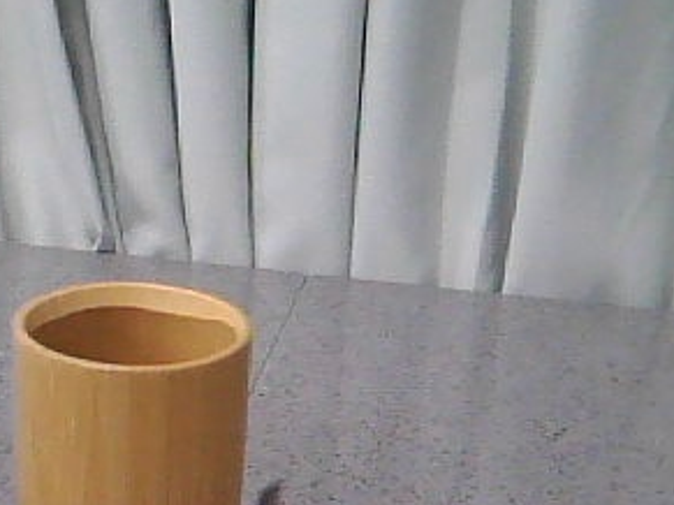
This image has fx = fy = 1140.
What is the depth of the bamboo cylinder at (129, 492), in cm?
38.3
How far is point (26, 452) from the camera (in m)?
0.376
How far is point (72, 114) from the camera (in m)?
0.811
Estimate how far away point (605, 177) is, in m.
0.762
